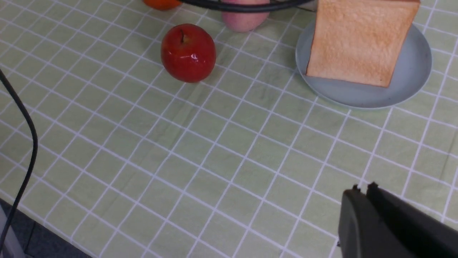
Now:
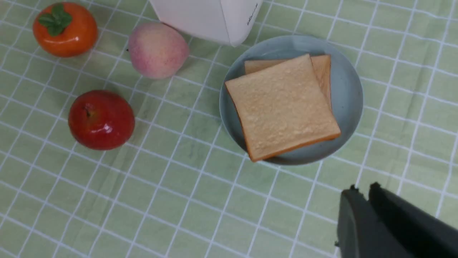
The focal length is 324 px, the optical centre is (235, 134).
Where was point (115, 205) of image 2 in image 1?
[186, 132]
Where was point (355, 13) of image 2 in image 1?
out of view
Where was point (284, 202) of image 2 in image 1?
[352, 145]
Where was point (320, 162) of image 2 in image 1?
[389, 112]
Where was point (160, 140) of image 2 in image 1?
[234, 83]
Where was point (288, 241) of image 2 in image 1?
[354, 178]
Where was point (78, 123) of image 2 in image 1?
[171, 47]
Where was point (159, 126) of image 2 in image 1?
[234, 71]
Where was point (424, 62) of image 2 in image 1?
out of view
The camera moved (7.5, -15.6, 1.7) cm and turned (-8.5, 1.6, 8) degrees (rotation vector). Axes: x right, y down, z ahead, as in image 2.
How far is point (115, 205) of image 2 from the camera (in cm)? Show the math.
In image 1: (186, 132)
Lens distortion: small
Corrected for the turn = (186, 132) rotated by (8.5, -1.6, -8) degrees = (173, 91)
Disparity in y = 91 - 205 = -114 px
Pixels from centre = 91 - 134 = -43 px
Depth = (focal length * move down - pixels from centre * move ahead) / disparity = (324 * (-15.6) - (-43) * 1.7) / (-114) = (-5054.4 - (-73.1)) / (-114) = -4981.3 / (-114) = 43.7 cm
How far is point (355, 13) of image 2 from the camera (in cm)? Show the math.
In image 1: out of view, so can't triangulate
Depth by eye ~ 46.6 cm
